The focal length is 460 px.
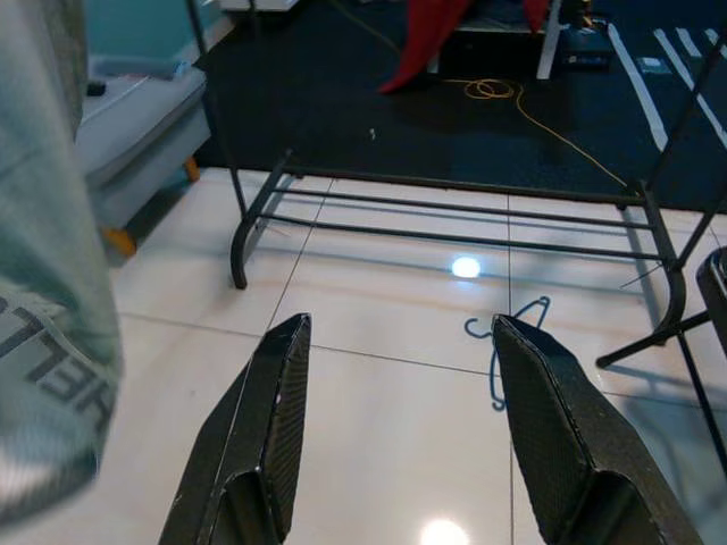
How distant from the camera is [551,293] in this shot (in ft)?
3.358

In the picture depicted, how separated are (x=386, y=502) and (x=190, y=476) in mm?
799

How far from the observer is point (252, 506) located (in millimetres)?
68

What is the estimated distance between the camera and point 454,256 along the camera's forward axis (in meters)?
1.127

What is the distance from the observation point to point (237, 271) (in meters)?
1.059

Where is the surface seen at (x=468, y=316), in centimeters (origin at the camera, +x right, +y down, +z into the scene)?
(23.0, 11.5, 101.1)

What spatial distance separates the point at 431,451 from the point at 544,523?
0.811 m

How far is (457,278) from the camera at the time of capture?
1081 millimetres

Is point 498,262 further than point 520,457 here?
Yes

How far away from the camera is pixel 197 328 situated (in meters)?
1.008

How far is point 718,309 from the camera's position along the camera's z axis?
613mm

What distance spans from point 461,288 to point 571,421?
3.287 ft

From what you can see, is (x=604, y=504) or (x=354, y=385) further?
(x=354, y=385)

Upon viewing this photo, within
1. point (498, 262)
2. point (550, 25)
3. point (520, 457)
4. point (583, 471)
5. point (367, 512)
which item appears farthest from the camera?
point (550, 25)

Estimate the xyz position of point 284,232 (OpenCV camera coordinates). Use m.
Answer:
(-0.215, -0.086, 1.231)

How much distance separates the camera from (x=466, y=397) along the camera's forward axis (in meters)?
0.899

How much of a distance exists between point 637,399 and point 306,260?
77.4 cm

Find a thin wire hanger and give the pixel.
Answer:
(492, 377)
